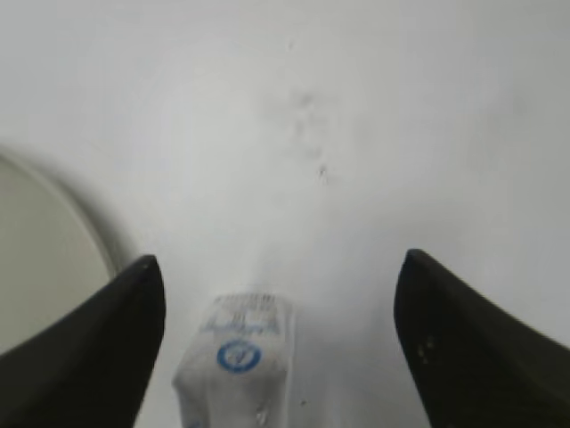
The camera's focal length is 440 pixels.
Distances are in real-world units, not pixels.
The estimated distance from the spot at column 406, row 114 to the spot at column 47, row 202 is 19.6 centimetres.
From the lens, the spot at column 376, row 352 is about 23.6 centimetres away.
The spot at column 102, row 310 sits 8.8 centimetres from the camera.
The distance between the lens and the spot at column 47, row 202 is 23.2 centimetres.
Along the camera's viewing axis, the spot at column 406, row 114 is 23.4 centimetres out.
